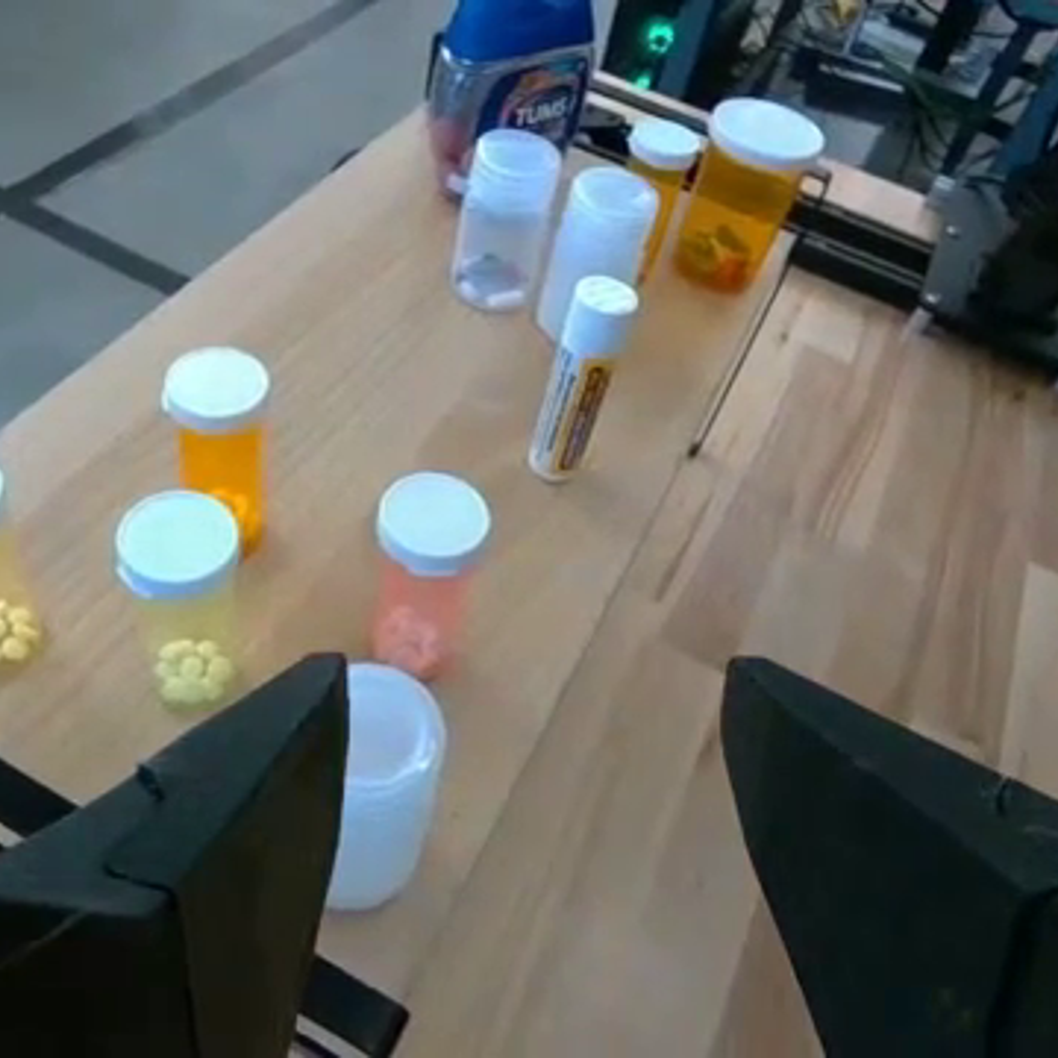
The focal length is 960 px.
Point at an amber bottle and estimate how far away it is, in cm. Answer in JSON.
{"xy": [733, 192], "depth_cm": 38.3}
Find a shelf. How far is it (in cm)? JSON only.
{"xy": [360, 324], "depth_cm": 36.2}
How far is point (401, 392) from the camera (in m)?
0.341
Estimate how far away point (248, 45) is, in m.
2.656
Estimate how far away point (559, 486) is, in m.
0.322
